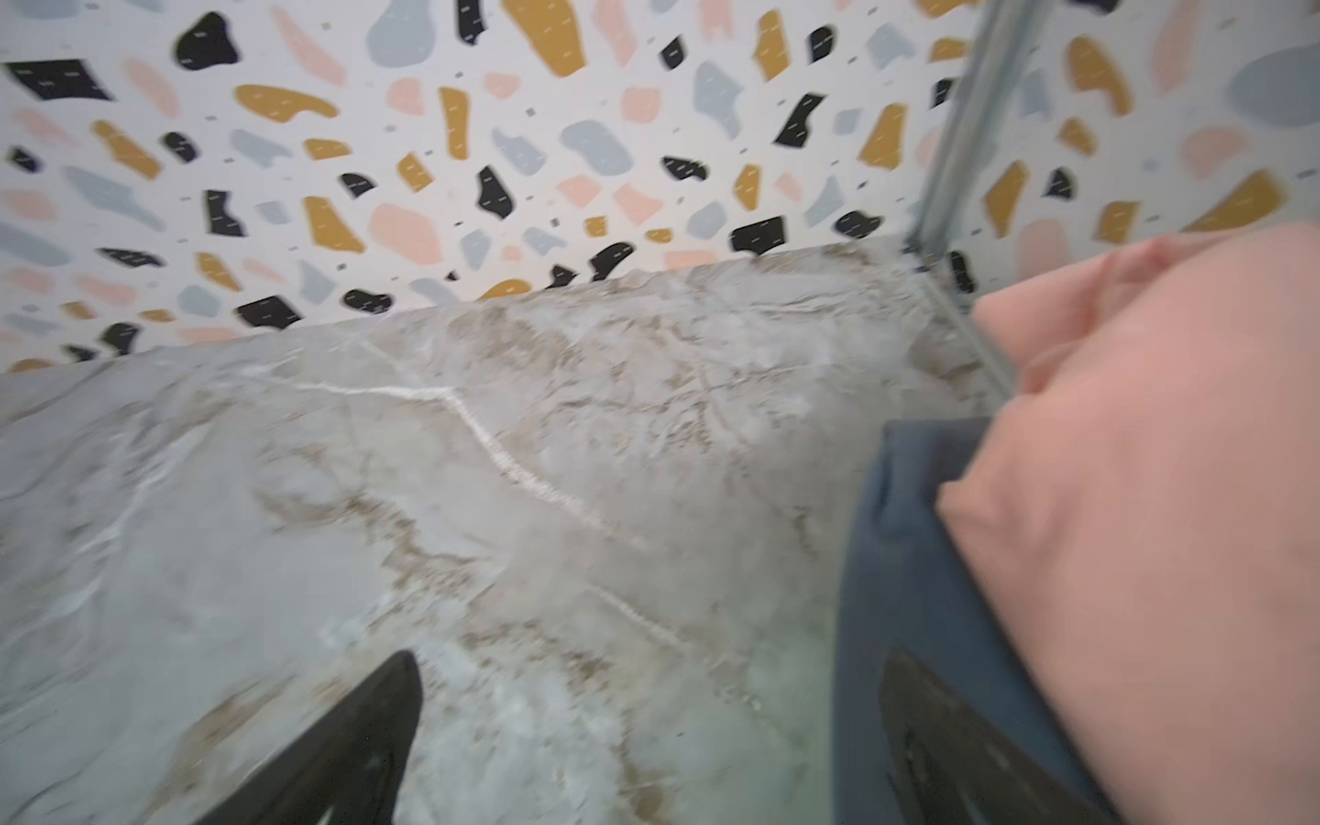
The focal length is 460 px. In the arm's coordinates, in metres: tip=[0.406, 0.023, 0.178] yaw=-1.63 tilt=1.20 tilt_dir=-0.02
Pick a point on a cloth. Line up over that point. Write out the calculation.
Cloth: pixel (1129, 511)
Where the gripper would land: (680, 770)
Offset right in the image ≈ 0.116 m
Offset up in the image ≈ 0.030 m
Image right, in the arm's axes = (cos(yaw), sin(yaw)) = (cos(-1.63), sin(-1.63)) = (-0.059, -0.998)
Image up, in the arm's axes = (-sin(yaw), cos(yaw)) = (0.998, -0.059)
Move = offset right × image right + offset up × image up = 0.116 × (-0.059, -0.998) + 0.030 × (0.998, -0.059) = (0.023, -0.118) m
New position = tip + move = (0.406, 0.023) + (0.023, -0.118) = (0.429, -0.095) m
Distance to move = √(0.023² + (-0.118)²) = 0.120 m
Lined up already (within 0.02 m)? 0.120 ≥ 0.02, so no
